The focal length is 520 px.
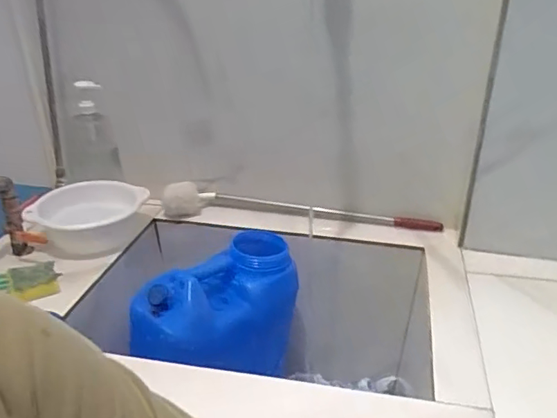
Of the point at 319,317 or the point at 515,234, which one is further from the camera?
the point at 319,317

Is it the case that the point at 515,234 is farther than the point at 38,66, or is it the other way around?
the point at 38,66

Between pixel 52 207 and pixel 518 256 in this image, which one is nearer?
pixel 518 256

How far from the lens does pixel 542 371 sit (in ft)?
2.71

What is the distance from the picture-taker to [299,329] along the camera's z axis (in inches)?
45.82

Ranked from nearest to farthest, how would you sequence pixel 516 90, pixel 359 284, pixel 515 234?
pixel 516 90 < pixel 515 234 < pixel 359 284

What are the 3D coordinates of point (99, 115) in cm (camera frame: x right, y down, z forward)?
(-37.6, -19.6, 110.7)

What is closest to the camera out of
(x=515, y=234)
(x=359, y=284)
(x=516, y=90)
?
(x=516, y=90)

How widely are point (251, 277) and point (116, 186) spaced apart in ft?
1.23

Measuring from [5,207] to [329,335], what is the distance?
70.7 centimetres

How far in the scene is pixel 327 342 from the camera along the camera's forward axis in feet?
3.85

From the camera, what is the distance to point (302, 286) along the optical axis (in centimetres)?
112.3

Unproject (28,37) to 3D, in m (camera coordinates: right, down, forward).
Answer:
(-0.506, -0.347, 1.071)

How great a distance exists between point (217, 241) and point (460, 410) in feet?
2.02

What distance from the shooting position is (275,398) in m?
0.70

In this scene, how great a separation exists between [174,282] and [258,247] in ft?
0.69

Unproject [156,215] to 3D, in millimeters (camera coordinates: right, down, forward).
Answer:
(-273, 15, 1178)

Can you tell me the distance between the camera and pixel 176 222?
1.16 meters

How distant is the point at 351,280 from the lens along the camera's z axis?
43.68 inches

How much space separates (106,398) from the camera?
0.794 feet

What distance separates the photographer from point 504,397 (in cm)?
82.9

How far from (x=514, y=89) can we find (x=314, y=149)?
42.2 cm

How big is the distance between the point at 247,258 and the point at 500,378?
19.04 inches
